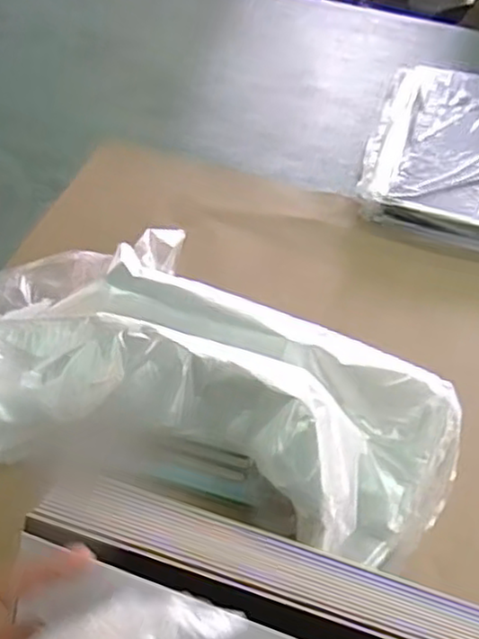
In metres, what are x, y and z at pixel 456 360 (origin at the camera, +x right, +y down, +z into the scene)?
(0.199, 0.044, 0.677)

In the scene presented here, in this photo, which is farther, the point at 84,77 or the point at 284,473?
the point at 84,77

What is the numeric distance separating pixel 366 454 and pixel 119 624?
307 millimetres

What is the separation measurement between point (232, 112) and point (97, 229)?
36.9 centimetres

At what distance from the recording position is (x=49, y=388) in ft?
1.55

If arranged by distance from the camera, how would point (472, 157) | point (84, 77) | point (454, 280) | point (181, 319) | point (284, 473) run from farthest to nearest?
point (84, 77), point (472, 157), point (454, 280), point (181, 319), point (284, 473)

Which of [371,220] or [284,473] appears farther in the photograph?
[371,220]

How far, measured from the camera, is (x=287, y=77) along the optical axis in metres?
1.13

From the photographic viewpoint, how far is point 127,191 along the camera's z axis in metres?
0.81

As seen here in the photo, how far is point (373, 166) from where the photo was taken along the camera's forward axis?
888mm

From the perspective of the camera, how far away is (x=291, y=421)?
1.518 ft

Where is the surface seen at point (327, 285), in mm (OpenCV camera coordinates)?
(85, -28, 733)

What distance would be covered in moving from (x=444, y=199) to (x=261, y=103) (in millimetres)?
344

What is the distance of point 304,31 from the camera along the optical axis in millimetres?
1261

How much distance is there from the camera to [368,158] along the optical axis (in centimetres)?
92.7

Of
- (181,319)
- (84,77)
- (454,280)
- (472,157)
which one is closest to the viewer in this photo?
(181,319)

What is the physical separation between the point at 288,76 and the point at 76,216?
50.2 centimetres

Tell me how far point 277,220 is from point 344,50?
501mm

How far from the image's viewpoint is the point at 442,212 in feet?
2.74

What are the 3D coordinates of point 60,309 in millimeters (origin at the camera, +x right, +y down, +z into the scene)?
(-139, -6, 526)

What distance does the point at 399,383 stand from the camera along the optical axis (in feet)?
1.73

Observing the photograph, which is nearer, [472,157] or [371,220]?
[371,220]

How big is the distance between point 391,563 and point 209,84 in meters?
0.82
